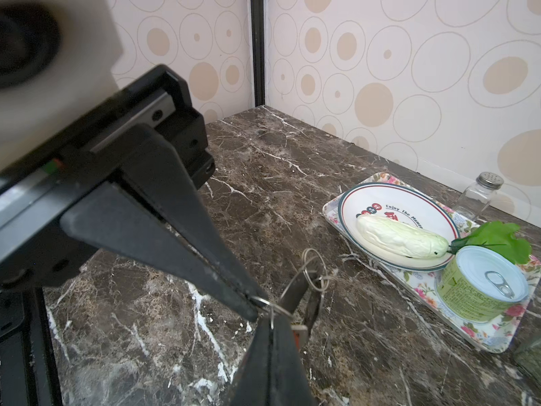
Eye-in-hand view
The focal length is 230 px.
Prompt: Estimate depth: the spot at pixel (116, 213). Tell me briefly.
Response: About 8.1 cm from the camera.

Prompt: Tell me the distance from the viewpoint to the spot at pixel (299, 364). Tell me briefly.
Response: Somewhere near 7.0 cm.

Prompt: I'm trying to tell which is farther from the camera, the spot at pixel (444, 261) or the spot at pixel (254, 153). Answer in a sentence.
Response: The spot at pixel (254, 153) is more distant.

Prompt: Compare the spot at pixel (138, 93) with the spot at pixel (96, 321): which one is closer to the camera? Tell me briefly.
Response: The spot at pixel (138, 93), by the look of it.

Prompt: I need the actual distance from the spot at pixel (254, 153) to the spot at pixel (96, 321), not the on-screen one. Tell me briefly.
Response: About 44.7 cm, straight-line.

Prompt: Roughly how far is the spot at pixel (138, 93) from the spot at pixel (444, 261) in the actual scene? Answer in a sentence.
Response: I get 42.0 cm.

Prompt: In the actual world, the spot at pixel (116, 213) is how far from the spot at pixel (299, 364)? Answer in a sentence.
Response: I get 7.7 cm.

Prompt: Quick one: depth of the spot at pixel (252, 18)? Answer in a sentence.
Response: It's roughly 72.3 cm from the lens.

